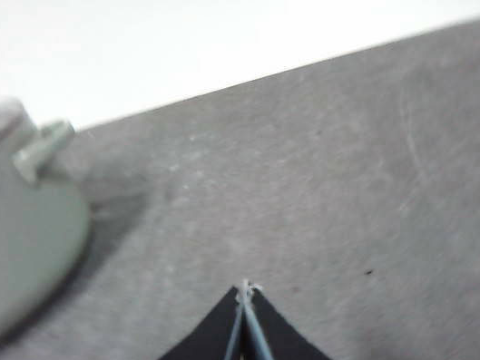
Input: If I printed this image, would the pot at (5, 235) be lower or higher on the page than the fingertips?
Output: higher
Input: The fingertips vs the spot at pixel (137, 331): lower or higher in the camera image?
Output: higher
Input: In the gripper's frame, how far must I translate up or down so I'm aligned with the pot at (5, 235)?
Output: down: 5.3 centimetres
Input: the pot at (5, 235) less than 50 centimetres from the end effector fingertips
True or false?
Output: true
